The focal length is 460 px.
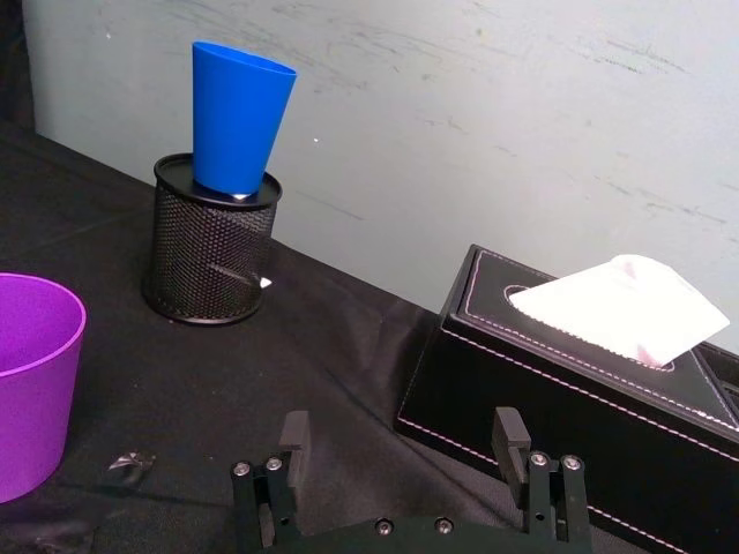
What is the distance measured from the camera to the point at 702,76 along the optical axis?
508 mm

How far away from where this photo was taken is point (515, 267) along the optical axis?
0.346 m

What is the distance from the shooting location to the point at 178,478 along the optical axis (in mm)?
222

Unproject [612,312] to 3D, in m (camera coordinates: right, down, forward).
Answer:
(0.154, 0.022, 0.285)

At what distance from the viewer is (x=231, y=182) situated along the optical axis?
29.2cm

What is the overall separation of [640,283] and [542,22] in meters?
0.408

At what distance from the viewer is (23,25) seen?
0.761 m

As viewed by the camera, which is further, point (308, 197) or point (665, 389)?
point (308, 197)

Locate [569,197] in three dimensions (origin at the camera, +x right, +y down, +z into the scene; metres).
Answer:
(0.268, -0.106, 0.604)

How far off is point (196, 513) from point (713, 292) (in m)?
0.656

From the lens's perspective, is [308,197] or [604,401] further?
[308,197]

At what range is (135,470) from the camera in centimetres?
21.9

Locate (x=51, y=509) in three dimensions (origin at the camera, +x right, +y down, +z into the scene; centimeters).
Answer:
(-13.7, 10.0, 19.5)

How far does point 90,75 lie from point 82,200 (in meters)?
0.523

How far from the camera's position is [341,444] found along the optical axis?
0.885 feet

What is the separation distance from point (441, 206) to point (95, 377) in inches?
20.22

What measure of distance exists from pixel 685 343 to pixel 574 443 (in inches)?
3.71

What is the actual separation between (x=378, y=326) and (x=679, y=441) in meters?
0.222

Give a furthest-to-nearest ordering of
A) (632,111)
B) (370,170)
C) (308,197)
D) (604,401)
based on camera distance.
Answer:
(308,197)
(370,170)
(632,111)
(604,401)

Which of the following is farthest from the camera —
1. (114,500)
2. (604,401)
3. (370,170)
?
(370,170)

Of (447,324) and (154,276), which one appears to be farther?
(154,276)

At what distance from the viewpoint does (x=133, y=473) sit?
21.8 centimetres

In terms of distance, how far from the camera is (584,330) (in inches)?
11.28
